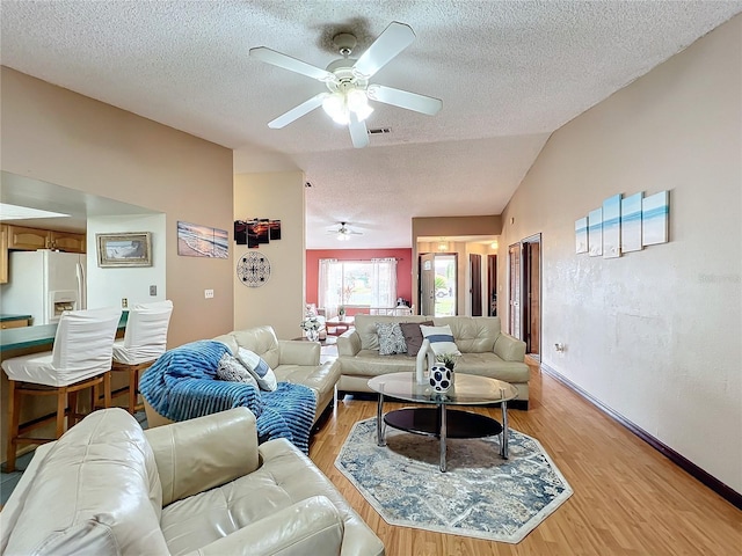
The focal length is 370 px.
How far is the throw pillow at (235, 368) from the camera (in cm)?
241.4
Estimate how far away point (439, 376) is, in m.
2.645
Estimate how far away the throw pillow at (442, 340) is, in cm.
329.5
